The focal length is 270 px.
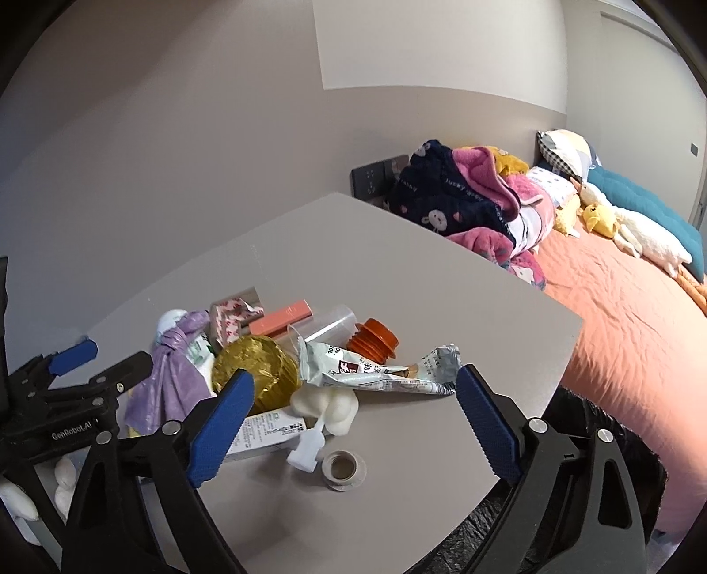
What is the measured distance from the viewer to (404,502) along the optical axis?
0.153 meters

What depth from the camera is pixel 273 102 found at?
13.62 inches

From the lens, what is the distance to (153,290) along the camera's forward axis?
0.360 meters

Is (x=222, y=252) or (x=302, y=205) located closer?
(x=222, y=252)

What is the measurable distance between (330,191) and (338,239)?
0.181 m

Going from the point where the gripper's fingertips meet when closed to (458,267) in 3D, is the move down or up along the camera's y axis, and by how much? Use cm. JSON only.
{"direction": "up", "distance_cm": 7.6}

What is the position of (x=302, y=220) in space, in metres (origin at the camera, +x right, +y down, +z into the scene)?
(-0.092, -0.136, 0.458)

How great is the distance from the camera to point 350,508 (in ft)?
0.502

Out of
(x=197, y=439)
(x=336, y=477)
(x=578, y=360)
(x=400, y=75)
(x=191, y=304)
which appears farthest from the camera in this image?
(x=578, y=360)

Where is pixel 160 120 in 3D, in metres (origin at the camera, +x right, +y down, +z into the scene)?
(-0.278, -0.254, 0.249)

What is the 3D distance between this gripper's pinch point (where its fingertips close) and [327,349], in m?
0.059

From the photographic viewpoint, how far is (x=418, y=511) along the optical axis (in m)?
0.146

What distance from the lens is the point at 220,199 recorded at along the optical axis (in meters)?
0.389

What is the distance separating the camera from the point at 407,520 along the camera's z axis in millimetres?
142

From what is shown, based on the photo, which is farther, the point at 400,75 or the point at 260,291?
the point at 400,75

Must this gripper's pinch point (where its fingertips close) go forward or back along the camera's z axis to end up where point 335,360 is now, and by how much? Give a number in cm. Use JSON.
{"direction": "forward", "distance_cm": 5.3}

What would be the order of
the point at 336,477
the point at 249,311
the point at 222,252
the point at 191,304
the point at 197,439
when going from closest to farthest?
the point at 197,439 → the point at 336,477 → the point at 249,311 → the point at 191,304 → the point at 222,252

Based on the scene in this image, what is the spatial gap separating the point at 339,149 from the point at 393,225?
211mm

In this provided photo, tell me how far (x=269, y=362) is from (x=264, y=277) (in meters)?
0.169

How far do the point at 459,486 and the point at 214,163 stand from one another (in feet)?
1.644

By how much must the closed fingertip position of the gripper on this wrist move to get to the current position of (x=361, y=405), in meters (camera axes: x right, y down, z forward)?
(0.005, 0.054, 0.087)

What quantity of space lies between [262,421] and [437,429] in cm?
13.7

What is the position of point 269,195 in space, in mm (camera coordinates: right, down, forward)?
(-151, -183, 446)

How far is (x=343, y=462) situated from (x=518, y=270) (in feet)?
1.967

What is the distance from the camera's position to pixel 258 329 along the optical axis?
261mm

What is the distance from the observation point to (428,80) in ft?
1.638
